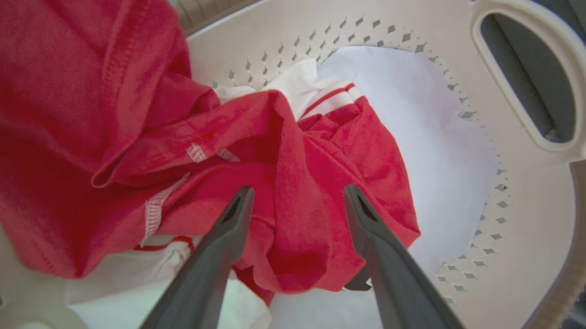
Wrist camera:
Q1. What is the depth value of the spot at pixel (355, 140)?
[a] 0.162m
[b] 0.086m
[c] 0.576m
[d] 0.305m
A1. a

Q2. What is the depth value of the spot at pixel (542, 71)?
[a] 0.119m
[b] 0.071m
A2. a

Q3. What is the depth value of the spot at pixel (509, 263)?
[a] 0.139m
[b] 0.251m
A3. a

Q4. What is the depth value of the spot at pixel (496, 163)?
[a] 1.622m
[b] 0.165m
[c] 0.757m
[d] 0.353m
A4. b

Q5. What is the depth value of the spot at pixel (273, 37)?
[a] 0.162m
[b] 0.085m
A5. a

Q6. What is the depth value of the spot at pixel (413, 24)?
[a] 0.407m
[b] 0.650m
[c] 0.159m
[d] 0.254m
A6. c

